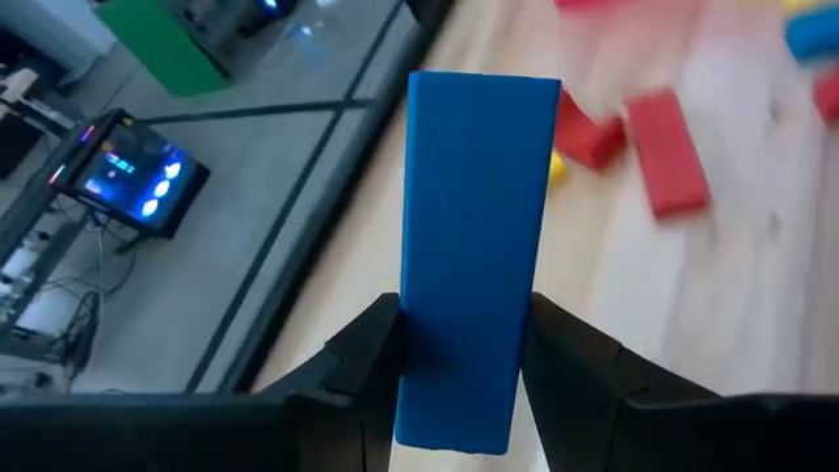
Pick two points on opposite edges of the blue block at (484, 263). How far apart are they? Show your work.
Actual span ≈ 2.8 cm
Edge pixels: (402, 257), (534, 268)
Span in pixels = √((534 − 402)² + (268 − 257)²) = 132 px
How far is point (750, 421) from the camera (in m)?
0.039
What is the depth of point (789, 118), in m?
0.250
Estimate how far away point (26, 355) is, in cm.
223.7
